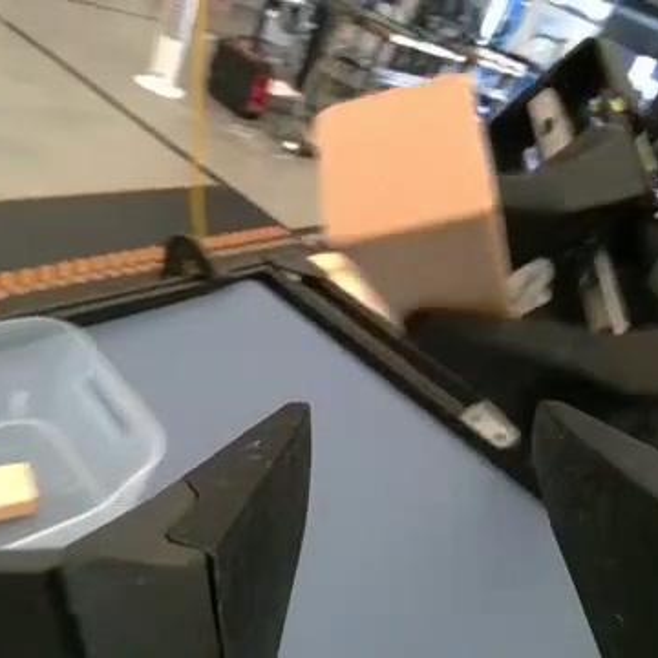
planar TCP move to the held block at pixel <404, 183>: Left 0.003m and up 0.045m
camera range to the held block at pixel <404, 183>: 0.104m
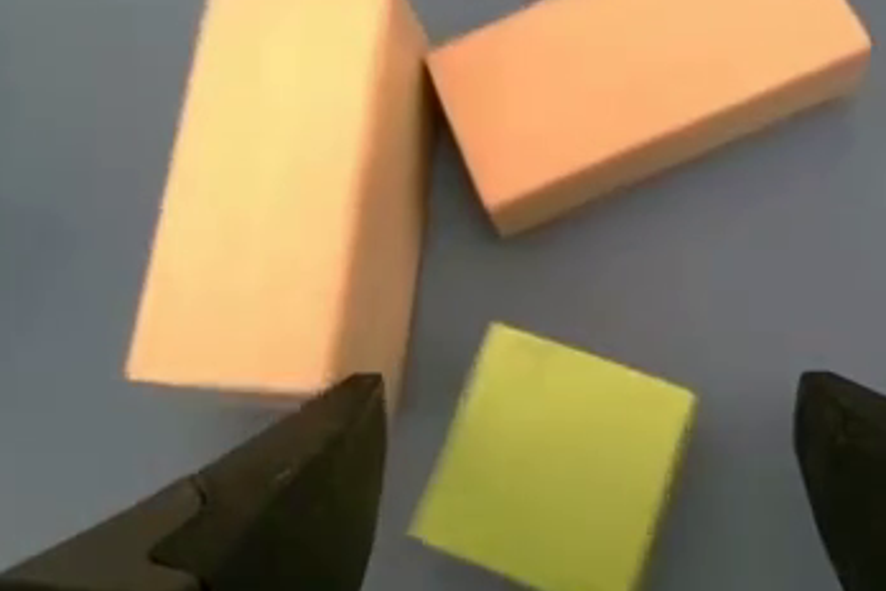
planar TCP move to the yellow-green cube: Left 0.005m and down 0.001m
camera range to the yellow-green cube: 0.096m
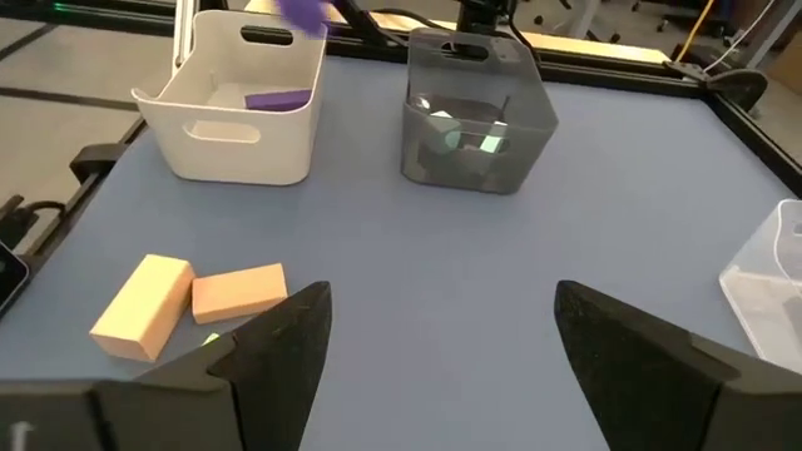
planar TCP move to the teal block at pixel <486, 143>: Right 0.062m and up 0.001m
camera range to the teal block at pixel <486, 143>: 0.352m
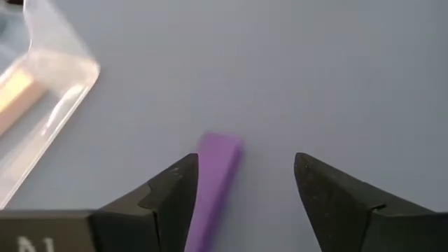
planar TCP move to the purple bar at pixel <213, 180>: Left 0.018m and down 0.022m
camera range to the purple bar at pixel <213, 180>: 0.138m
